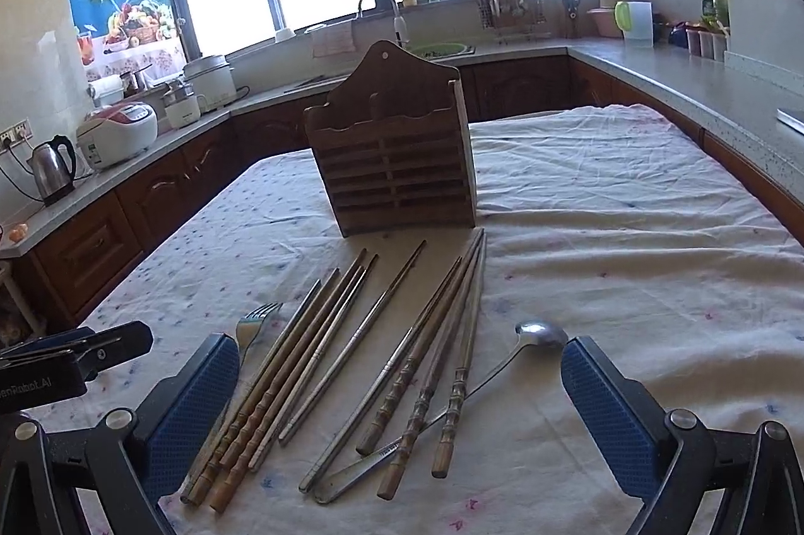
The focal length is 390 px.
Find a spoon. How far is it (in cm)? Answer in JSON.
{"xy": [539, 335], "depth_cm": 22.0}
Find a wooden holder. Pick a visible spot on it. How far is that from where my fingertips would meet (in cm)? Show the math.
Where the fingertips would meet: at (401, 332), depth ≈ 12.9 cm
Wooden holder: at (397, 163), depth ≈ 35.4 cm
Forward = object depth - fingertip depth = 35.4 - 12.9 = 22.5 cm
Right of the fingertips ≈ -0.2 cm
Down from the fingertips ≈ -9.3 cm
Total distance = √(forward² + right² + down²) = √(22.5² + (-0.2)² + (-9.3)²) = 24.3 cm
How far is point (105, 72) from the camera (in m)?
1.487
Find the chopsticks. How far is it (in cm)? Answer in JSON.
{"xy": [339, 363], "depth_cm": 24.5}
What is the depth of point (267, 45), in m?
1.960
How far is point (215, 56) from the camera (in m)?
1.760
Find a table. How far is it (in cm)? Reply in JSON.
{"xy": [642, 233], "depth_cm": 28.7}
